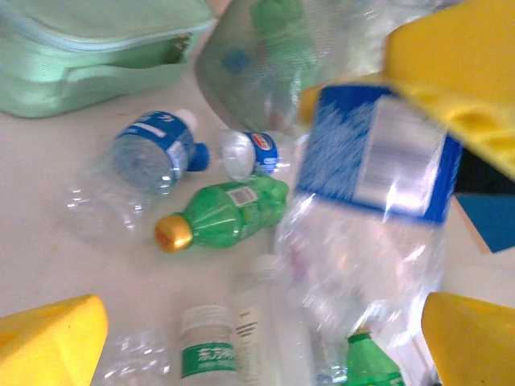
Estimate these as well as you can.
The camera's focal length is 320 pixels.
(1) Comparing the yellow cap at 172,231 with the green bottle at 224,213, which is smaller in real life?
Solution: the yellow cap
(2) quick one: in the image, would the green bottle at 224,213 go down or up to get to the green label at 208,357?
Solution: down
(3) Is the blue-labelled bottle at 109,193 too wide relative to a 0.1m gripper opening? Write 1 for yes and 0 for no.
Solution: 0
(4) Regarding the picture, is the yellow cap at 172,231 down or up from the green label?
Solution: up
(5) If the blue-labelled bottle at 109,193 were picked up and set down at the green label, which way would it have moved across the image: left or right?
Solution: right
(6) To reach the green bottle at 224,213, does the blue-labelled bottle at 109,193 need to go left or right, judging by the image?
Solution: right
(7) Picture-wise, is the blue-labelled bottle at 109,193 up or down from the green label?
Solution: up
